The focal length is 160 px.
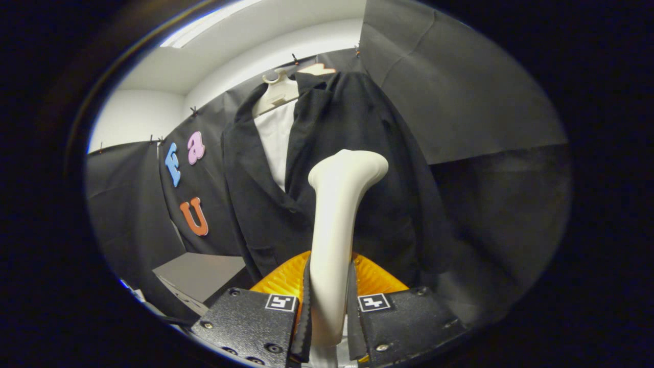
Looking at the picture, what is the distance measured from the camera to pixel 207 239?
89.2 cm

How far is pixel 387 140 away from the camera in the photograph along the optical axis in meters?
0.22

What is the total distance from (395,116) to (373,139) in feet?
0.19

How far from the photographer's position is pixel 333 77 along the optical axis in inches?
8.99

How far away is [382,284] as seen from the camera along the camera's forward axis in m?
0.08

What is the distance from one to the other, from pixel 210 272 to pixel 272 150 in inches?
21.56

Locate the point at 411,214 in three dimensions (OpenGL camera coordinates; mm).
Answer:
(118, -47, -221)

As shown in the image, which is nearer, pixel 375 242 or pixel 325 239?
pixel 325 239

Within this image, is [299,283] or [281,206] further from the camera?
[281,206]

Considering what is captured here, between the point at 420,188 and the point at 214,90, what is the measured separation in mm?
1315

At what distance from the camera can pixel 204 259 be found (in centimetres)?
49.1

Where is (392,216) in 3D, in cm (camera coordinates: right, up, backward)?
(8.8, -5.0, -22.3)

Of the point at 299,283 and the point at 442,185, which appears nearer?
the point at 299,283

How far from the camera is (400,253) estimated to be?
0.739 feet

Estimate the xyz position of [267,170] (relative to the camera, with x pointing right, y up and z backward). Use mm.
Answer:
(-109, 31, -267)

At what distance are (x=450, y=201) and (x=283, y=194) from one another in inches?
18.81

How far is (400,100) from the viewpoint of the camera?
42.5cm

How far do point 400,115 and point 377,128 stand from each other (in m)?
0.05

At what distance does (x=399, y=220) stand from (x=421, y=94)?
0.40 m

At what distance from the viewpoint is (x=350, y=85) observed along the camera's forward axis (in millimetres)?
222

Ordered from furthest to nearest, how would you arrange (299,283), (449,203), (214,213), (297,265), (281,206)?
(214,213) > (449,203) > (281,206) > (297,265) > (299,283)

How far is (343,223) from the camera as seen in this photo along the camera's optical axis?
4.94 inches

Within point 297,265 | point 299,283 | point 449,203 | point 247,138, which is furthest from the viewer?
point 449,203
